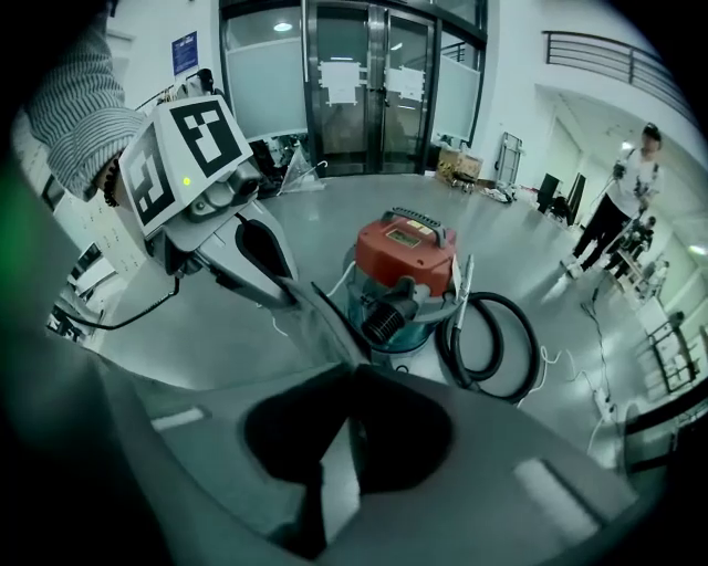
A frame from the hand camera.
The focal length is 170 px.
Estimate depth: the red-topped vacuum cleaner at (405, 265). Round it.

0.3 m

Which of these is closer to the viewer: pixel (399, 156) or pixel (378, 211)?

Pixel (378, 211)

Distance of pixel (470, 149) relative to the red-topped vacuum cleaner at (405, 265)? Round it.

3.3 m

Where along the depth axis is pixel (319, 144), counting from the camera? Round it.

1.7 m

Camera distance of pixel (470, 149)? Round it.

2.0 m

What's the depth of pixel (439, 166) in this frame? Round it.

2.1 m

